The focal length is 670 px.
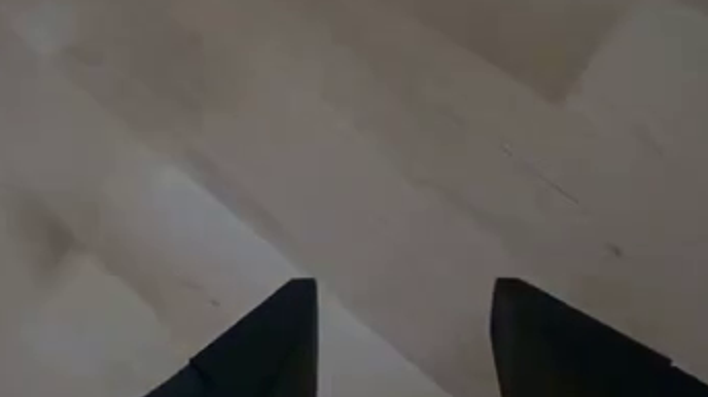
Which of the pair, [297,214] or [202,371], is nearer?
[202,371]

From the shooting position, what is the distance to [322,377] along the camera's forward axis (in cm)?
20.2

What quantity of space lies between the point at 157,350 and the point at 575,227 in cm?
13.8

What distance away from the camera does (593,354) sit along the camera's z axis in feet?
0.25

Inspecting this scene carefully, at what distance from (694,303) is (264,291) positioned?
124 mm

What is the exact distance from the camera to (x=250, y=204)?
0.22m

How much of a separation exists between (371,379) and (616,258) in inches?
3.05

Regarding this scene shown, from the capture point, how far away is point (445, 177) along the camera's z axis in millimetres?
203

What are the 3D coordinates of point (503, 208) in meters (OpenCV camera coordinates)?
(0.044, 0.003, 0.196)

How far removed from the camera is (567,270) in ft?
0.61

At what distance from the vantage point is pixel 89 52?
10.00 inches

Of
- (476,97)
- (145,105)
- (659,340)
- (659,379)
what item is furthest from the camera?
(145,105)

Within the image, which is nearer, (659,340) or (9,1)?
(659,340)

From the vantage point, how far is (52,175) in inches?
9.74

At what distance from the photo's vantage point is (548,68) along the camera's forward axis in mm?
200

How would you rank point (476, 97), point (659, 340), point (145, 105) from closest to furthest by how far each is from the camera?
point (659, 340) < point (476, 97) < point (145, 105)

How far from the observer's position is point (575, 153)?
19.3cm

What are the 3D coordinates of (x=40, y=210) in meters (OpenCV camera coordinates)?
(-0.117, 0.005, 0.246)

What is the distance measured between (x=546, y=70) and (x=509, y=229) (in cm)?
4.9

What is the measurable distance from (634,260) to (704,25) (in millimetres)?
70

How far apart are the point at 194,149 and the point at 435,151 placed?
0.278ft

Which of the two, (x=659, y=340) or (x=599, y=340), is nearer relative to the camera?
(x=599, y=340)

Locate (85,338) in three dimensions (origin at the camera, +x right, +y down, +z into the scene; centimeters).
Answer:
(-9.3, 4.8, 22.9)
